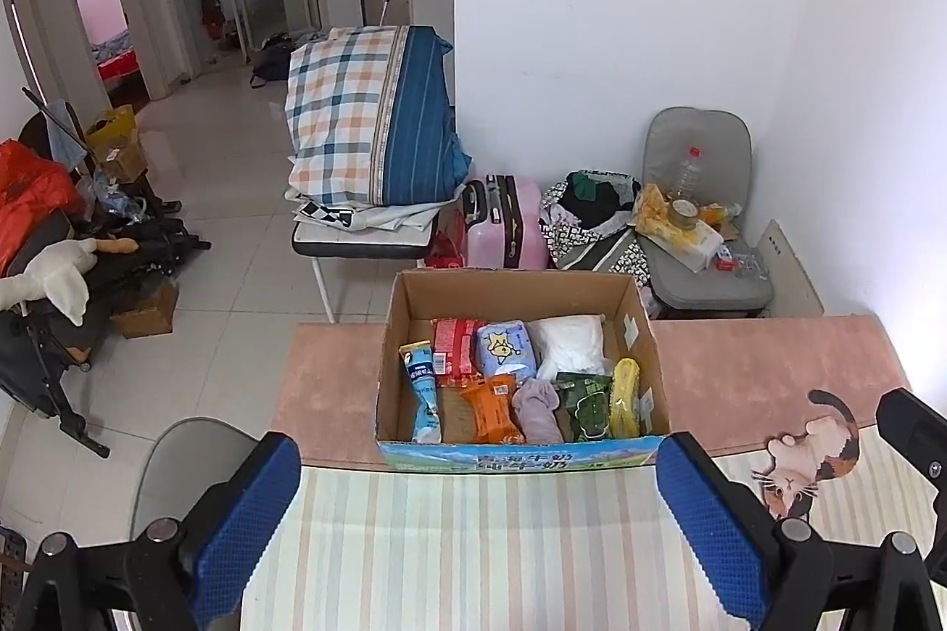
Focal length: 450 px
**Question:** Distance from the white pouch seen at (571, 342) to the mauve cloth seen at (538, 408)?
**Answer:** roughly 10.5 cm

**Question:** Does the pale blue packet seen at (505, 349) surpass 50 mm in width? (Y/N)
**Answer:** Y

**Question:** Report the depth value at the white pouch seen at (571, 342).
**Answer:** roughly 59.3 cm

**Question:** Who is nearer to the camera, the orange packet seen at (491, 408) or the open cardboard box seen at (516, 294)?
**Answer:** the orange packet

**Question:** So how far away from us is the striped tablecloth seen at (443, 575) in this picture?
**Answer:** roughly 46.0 cm

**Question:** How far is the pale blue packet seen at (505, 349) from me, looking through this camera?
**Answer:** roughly 62.4 cm

